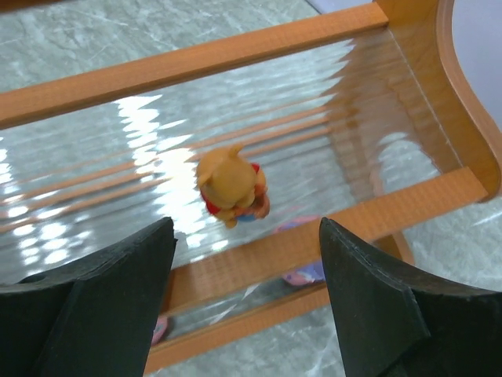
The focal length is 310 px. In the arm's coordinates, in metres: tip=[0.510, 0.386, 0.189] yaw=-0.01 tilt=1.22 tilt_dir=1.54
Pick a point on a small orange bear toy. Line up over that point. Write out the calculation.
Small orange bear toy: pixel (230, 184)
Where the gripper would land: (245, 225)
Error right in the image: about -0.007 m
Error up in the image: about 0.010 m
Image right, in the arm's axes = (cos(yaw), sin(yaw)) = (cos(-0.01), sin(-0.01)) = (1.000, -0.010)
Image up, in the arm's axes = (-sin(yaw), cos(yaw)) = (0.010, 1.000)
Move = error right * image right + error up * image up = -0.007 * (1.000, -0.010) + 0.010 * (0.010, 1.000) = (-0.007, 0.010) m
Goal = tip + move = (0.510, 0.386) + (-0.007, 0.010) = (0.503, 0.396) m
Length of the move = sqrt((-0.007)^2 + 0.010^2) = 0.012 m
Lined up already (within 0.02 m)? 0.012 < 0.02, so yes
